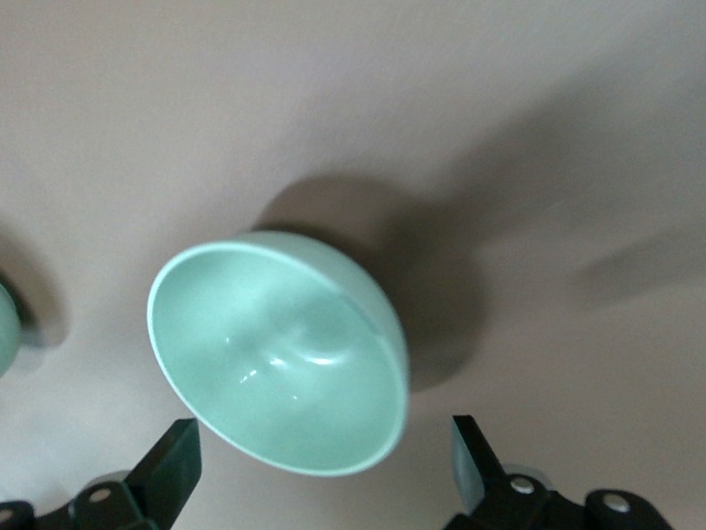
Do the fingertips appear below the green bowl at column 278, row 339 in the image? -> Yes
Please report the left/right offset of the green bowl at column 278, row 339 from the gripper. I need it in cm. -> Left by 3 cm
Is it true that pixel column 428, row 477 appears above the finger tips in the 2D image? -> No
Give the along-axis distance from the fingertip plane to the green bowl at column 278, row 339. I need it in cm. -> About 8 cm
